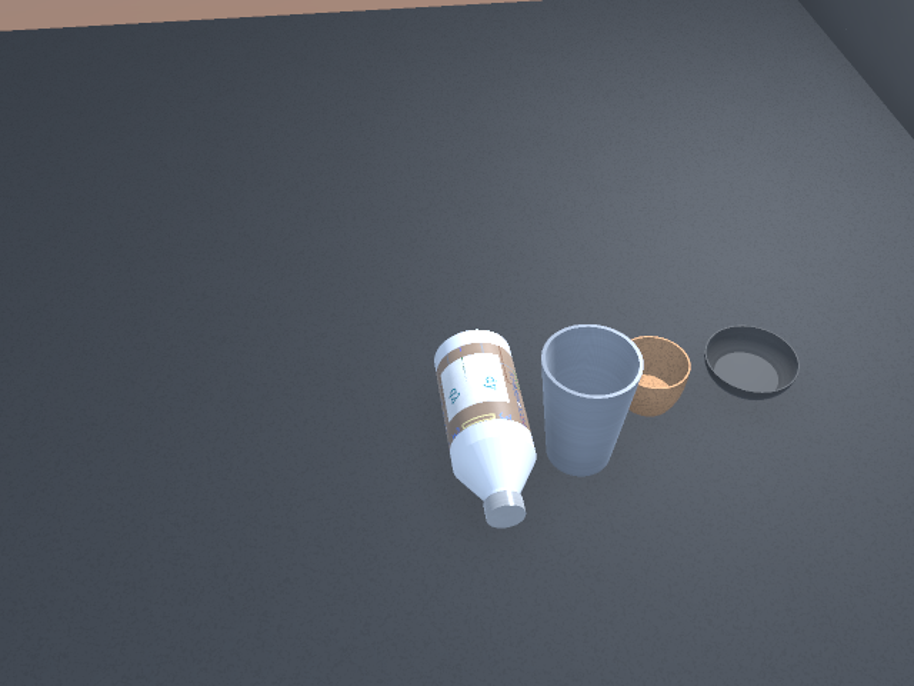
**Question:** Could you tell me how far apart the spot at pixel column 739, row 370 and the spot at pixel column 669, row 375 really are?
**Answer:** roughly 6.5 cm

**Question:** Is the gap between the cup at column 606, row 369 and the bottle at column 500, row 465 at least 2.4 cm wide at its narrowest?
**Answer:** no

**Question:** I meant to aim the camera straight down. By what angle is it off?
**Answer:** roughly 44°

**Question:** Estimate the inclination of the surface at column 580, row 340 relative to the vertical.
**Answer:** roughly 6°

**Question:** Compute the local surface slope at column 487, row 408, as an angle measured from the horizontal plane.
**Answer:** roughly 3°

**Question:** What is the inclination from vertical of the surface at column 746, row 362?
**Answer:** roughly 90°

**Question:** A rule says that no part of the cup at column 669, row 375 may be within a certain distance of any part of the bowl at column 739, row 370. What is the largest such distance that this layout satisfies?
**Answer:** roughly 2.2 cm

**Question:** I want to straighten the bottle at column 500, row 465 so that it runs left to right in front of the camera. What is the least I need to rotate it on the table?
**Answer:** roughly 82°

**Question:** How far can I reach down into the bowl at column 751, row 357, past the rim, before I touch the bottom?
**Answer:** roughly 2.2 cm

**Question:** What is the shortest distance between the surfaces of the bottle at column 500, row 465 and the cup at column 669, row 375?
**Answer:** roughly 8.5 cm

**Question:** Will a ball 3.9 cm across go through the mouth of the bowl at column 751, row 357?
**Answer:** yes

